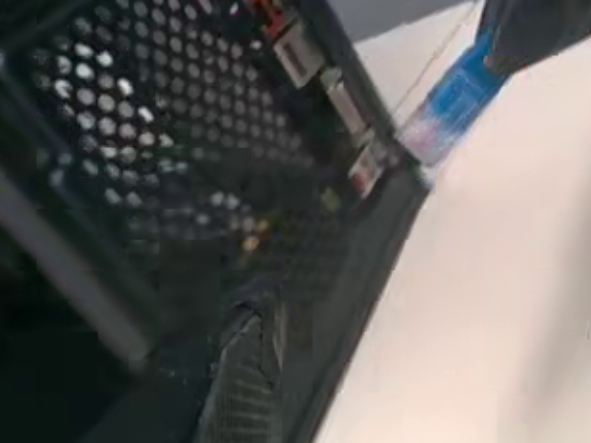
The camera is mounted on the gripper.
**Question:** Please report the distance between the lens and the point at (x=150, y=376).
[a] 0.164 metres
[b] 0.722 metres
[c] 0.078 metres
[d] 0.344 metres
**Answer:** [c] 0.078 metres

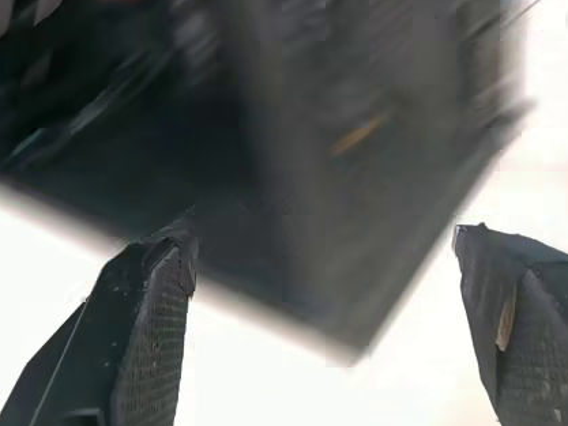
**Question:** Please report the distance between the lens and the point at (x=368, y=368).
[a] 0.050 metres
[b] 0.105 metres
[c] 0.223 metres
[d] 0.472 metres
**Answer:** [c] 0.223 metres

